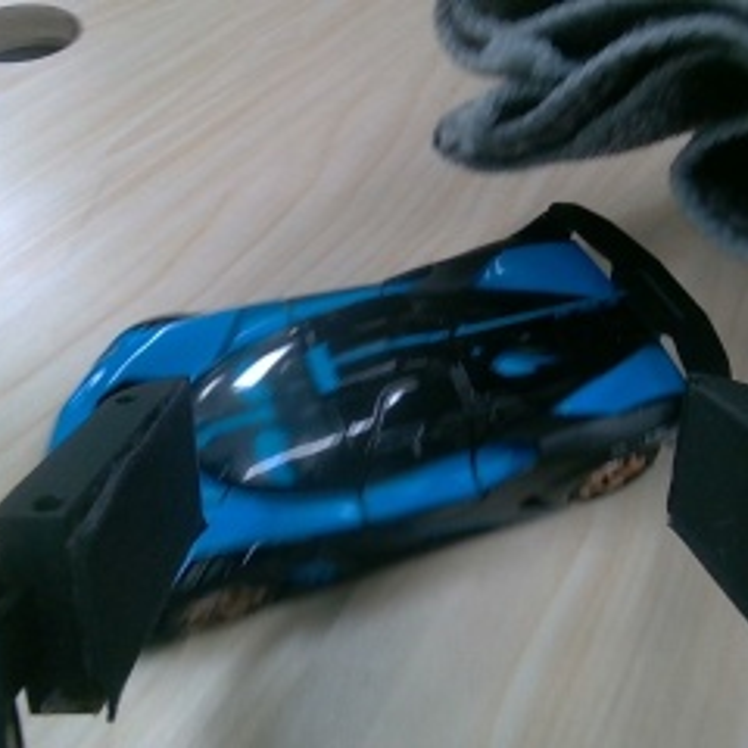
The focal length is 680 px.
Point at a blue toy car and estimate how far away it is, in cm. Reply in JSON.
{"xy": [447, 397], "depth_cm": 14.5}
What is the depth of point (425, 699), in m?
0.135
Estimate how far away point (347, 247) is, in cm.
21.3
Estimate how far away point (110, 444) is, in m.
0.077
